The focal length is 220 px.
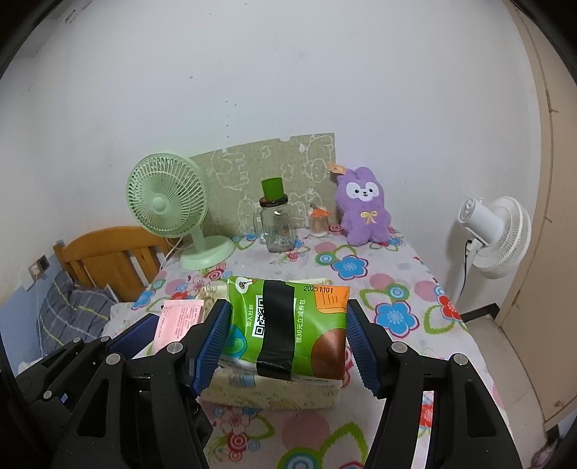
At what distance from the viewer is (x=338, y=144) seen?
22.74 inches

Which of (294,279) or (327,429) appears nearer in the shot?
(327,429)

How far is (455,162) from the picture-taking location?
56.1 centimetres

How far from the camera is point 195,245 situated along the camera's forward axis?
0.606 metres

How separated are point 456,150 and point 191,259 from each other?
92.6 centimetres

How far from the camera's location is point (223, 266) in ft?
1.864

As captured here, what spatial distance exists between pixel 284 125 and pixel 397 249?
0.452 metres

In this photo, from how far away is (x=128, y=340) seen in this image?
0.107 meters

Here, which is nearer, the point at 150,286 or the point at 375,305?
the point at 375,305

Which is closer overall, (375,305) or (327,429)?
(327,429)

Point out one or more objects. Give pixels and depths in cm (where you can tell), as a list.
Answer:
- white floor fan [494,234]
- pale yellow fabric basket [274,395]: 20.1 cm
- green tissue pack [288,330]: 10.6 cm
- pink packet [178,321]: 13.7 cm

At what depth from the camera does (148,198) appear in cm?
42.6

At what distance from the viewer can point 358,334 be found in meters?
0.091

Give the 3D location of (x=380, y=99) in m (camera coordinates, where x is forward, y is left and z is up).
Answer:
(0.498, -0.271, 0.427)

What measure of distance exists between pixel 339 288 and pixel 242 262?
1.566 ft

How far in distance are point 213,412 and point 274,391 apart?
0.122 meters

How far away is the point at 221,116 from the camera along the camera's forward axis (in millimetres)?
544

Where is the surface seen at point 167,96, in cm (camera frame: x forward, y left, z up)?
(49.8, 37.2, 46.8)
